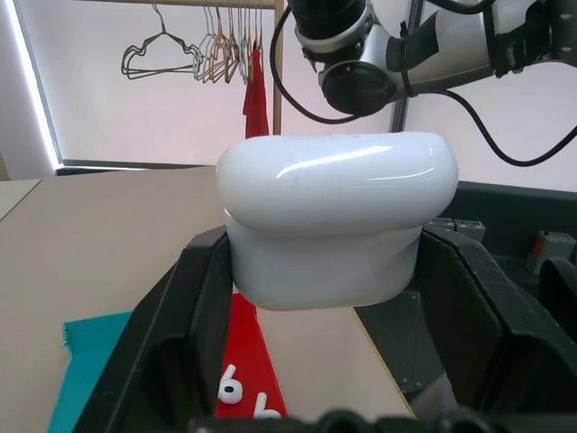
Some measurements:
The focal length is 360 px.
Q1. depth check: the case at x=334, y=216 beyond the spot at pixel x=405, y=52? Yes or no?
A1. no

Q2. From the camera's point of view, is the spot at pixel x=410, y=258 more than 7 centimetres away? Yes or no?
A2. yes

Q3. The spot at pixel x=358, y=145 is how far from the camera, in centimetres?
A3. ~7.7 centimetres

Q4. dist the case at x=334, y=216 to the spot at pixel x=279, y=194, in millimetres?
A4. ~13 millimetres

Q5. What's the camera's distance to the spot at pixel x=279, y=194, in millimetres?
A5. ~73 millimetres

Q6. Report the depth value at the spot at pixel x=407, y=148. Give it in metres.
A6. ~0.077 metres

